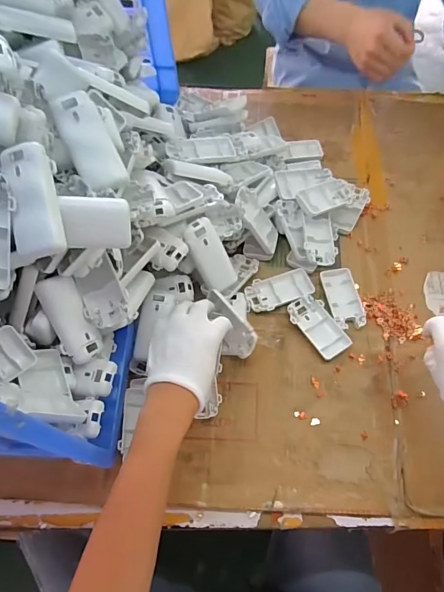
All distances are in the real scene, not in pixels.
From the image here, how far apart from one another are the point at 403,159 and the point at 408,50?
152mm

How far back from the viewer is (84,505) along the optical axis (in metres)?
0.445

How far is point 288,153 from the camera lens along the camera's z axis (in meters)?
0.729

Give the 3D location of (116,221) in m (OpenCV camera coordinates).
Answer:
(-0.098, -0.065, 0.406)

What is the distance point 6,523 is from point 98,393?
0.186m

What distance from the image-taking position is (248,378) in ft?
1.703

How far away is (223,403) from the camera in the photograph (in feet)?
1.650

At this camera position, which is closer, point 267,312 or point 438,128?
point 267,312

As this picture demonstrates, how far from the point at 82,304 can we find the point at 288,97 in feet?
1.938

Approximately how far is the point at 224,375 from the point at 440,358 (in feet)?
0.847

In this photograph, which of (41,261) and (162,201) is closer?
(41,261)

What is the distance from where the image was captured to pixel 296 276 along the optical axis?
0.584 metres

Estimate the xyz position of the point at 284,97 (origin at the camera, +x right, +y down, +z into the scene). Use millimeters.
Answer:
(119, -356, 826)

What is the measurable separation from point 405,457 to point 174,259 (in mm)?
374

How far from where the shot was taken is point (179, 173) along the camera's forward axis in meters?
0.566

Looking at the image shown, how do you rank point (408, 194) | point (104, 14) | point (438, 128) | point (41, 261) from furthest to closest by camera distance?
point (438, 128) > point (408, 194) > point (104, 14) > point (41, 261)

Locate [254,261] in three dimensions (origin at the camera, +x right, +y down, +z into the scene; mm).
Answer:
(49, -44, 604)

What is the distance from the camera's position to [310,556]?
534mm

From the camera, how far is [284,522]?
426mm

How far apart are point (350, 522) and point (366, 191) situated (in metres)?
0.497

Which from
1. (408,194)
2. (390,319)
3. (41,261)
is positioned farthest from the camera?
(408,194)

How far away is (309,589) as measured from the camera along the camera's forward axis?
0.514 metres

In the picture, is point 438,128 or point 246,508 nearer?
point 246,508
